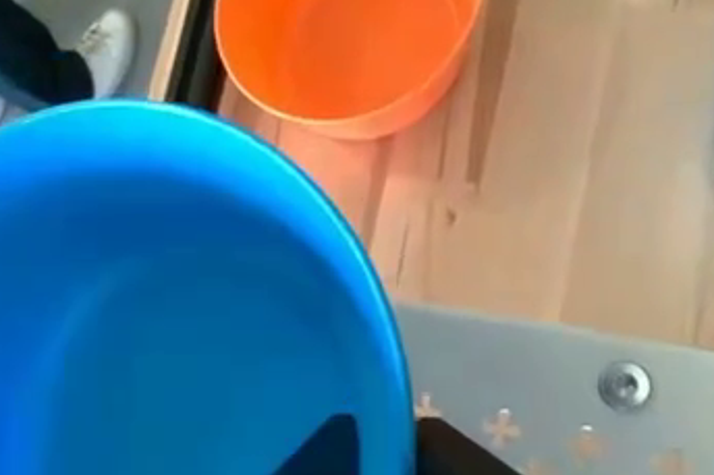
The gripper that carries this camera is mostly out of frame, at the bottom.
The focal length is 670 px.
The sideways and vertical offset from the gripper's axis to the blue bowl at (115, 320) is 2.4 inches left and 0.2 inches up.
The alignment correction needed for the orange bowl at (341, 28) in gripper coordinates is 0.3 inches left and 3.3 inches up.
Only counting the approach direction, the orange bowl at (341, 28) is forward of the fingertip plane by 10.4 inches.
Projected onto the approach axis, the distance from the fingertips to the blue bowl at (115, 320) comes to 1.9 inches.
